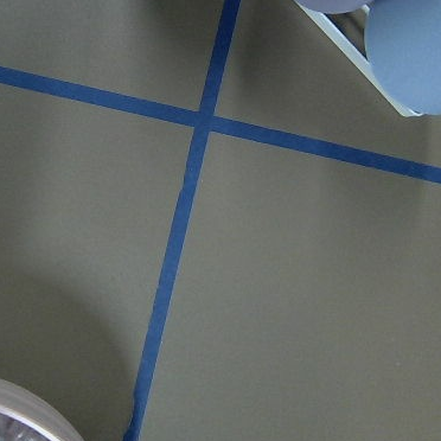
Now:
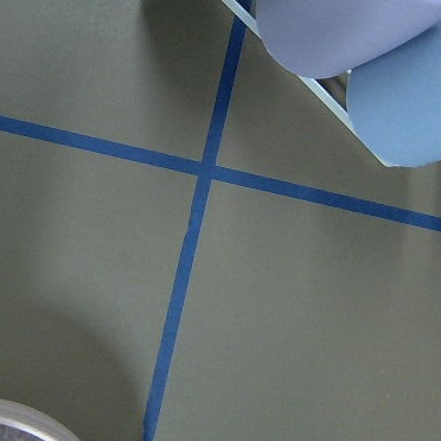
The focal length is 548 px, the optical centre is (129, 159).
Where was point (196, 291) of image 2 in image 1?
[191, 253]
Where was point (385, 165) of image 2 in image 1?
[403, 115]
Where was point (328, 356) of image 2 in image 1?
[335, 323]
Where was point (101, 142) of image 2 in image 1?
[86, 90]
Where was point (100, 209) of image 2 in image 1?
[85, 164]
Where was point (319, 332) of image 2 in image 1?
[325, 297]
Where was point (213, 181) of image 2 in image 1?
[212, 134]
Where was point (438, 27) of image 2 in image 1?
out of view
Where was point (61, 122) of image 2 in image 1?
[41, 67]
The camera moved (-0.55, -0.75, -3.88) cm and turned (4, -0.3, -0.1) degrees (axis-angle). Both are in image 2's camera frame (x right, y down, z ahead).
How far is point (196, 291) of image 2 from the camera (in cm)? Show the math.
Same point in image 1: (191, 253)
Lens distortion: small
Corrected for the turn = (191, 253) rotated by (-4, 0.3, 0.1) degrees = (195, 293)
Shift in y = 293 - 291 = 2 px, too small to triangulate
Depth: about 38.5 cm
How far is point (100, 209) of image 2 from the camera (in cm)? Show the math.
Same point in image 1: (85, 164)
Lens distortion: small
Corrected for the turn = (85, 164) rotated by (-4, 0.3, 0.1) degrees = (88, 202)
Shift in x = 88 - 100 = -12 px
Pixels from centre = 88 - 129 = -41 px
Depth = (focal length * move right - pixels from centre * move ahead) / shift = (548 * (-0.55) - (-41) * (-3.88)) / (-12) = (-301.4 - 159.08) / (-12) = -460.48 / (-12) = 38.4 cm
